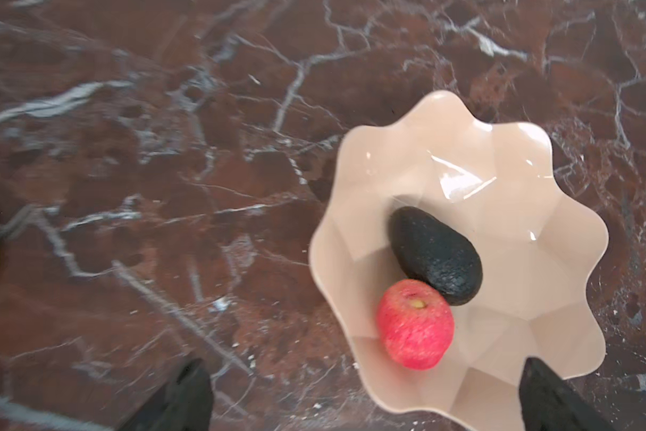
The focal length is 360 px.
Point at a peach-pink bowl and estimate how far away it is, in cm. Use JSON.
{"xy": [467, 169], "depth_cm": 35.3}
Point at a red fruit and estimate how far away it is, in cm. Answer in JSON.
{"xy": [414, 311], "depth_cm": 25.1}
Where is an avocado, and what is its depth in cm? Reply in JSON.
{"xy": [438, 258], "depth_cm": 28.5}
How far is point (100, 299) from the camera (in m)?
0.282
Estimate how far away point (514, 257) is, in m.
0.343
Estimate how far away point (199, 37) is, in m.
0.368
